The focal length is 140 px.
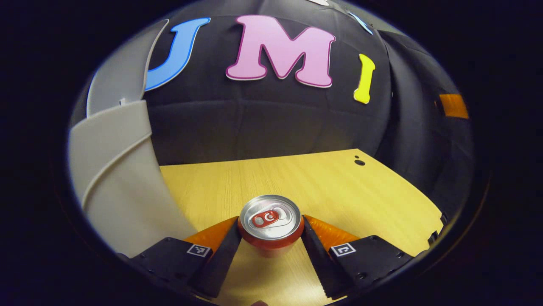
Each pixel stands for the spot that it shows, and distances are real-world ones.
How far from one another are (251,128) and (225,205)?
287mm

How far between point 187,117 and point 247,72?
0.778ft

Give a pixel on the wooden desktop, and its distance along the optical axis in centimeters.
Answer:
(331, 191), 38.6 centimeters

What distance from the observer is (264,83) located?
35.1cm

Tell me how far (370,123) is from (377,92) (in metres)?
0.20

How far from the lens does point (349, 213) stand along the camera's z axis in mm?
298

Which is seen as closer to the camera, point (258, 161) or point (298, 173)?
point (298, 173)

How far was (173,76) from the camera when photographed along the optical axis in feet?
0.80

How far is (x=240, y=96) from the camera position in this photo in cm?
36.1

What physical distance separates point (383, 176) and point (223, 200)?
63.0cm

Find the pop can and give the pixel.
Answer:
(271, 224)

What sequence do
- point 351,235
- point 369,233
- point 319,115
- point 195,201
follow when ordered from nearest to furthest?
point 351,235, point 369,233, point 195,201, point 319,115

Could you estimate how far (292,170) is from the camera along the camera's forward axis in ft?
1.61

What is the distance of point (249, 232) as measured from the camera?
0.330ft

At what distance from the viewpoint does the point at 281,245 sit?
9.5cm

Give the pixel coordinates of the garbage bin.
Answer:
(114, 178)

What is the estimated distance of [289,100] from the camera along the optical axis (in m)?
0.41

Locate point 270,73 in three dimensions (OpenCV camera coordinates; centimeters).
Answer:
(-0.1, -27.7, 33.3)

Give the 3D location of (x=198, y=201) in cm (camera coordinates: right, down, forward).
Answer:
(-20.5, 14.3, 32.6)

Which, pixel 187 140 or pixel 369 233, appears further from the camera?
pixel 187 140
